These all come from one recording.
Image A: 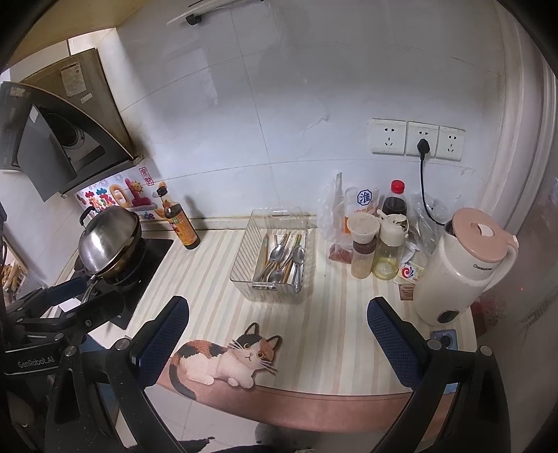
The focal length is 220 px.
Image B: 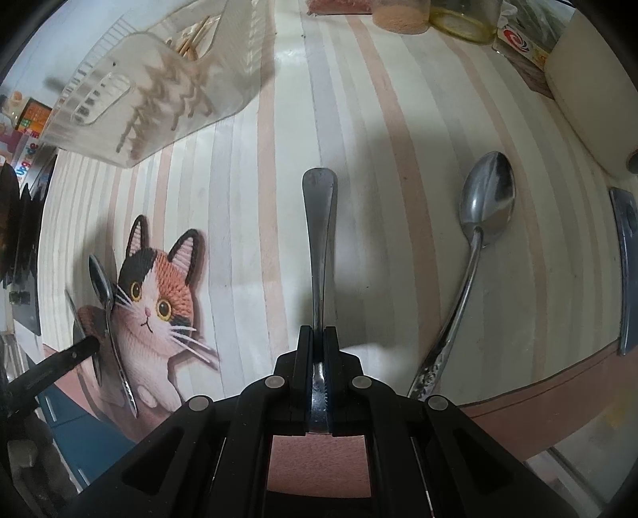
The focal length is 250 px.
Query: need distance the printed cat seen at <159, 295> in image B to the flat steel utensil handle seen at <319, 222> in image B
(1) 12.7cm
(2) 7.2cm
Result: (1) 12.7cm
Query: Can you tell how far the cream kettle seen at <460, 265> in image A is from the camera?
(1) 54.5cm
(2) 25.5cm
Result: (2) 25.5cm
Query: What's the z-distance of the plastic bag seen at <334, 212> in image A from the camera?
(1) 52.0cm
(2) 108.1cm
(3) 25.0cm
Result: (1) 52.0cm
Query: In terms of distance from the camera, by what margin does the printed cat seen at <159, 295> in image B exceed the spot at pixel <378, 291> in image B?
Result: 2.7cm
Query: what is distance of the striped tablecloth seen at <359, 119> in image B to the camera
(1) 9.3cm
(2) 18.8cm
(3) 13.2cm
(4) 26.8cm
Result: (3) 13.2cm
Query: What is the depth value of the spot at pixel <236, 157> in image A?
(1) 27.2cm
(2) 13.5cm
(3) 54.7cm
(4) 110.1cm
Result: (3) 54.7cm
